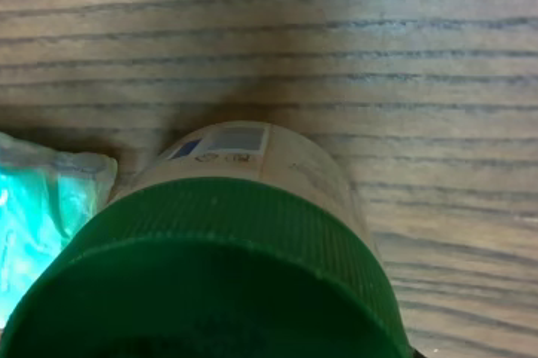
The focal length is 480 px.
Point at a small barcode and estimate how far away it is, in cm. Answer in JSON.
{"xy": [235, 138], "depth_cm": 11.7}
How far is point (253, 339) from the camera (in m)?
0.065
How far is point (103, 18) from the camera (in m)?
0.137
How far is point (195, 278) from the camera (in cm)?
6.4
